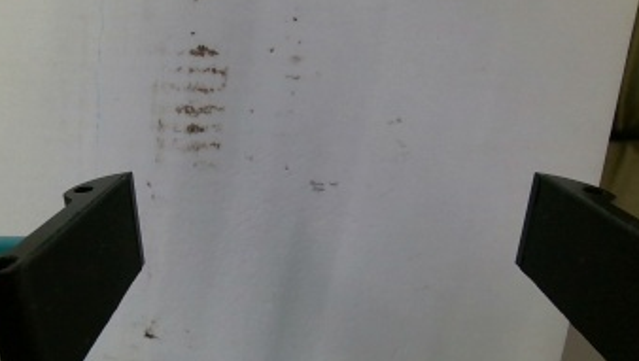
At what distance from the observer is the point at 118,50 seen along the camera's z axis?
235 millimetres

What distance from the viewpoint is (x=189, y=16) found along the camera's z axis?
0.767 ft

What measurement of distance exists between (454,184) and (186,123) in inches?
6.45

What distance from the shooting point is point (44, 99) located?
23.8cm

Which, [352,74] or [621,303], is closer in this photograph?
[621,303]

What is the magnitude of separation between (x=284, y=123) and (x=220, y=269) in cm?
9.8

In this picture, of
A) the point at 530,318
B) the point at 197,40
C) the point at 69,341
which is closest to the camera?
the point at 69,341

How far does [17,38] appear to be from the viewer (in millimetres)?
234

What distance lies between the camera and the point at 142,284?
0.253m

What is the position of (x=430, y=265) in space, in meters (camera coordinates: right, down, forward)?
(0.067, 0.052, 0.254)

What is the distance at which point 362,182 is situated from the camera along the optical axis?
0.811ft

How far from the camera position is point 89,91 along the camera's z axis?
23.8 centimetres

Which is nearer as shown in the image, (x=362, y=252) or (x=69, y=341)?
(x=69, y=341)

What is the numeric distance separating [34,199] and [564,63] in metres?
0.327

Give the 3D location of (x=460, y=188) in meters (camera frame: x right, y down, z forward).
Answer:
(0.083, 0.005, 0.249)

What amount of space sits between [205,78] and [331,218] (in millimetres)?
112

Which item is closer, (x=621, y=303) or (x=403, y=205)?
(x=621, y=303)

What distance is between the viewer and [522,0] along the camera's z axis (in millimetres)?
237

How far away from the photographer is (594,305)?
8.2cm

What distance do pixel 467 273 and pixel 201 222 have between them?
166 millimetres

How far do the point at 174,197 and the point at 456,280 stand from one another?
17.9 centimetres

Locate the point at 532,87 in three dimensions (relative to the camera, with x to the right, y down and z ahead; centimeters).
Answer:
(12.2, -5.3, 24.2)

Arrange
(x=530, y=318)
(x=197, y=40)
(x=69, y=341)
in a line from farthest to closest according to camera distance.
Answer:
1. (x=530, y=318)
2. (x=197, y=40)
3. (x=69, y=341)
